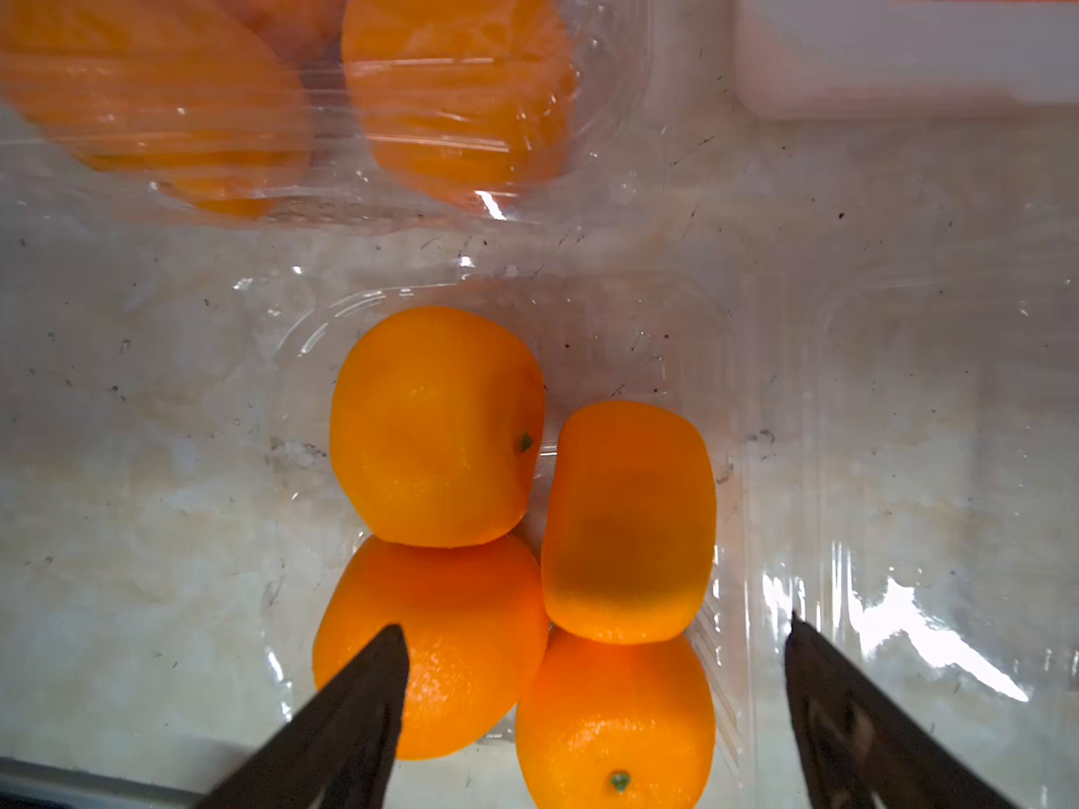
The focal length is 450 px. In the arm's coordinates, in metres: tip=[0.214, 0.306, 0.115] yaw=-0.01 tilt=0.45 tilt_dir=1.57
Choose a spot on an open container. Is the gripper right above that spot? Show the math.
Open container: pixel (605, 330)
Going straight down, the gripper lands at: (593, 582)
Offset right in the picture ≈ 0.005 m
Offset up in the picture ≈ 0.078 m
Picture right, in the arm's axes = (cos(yaw), sin(yaw)) = (cos(-0.01), sin(-0.01)) = (1.000, -0.010)
Picture up, in the arm's axes = (-sin(yaw), cos(yaw)) = (0.010, 1.000)
Move = offset right × picture right + offset up × picture up = 0.005 × (1.000, -0.010) + 0.078 × (0.010, 1.000) = (0.006, 0.078) m
Goal = tip + move = (0.214, 0.306) + (0.006, 0.078) = (0.220, 0.384) m
Length of the move = √(0.006² + 0.078²) = 0.078 m
Lined up (within 0.02 m)? 0.078 ≥ 0.02, so no
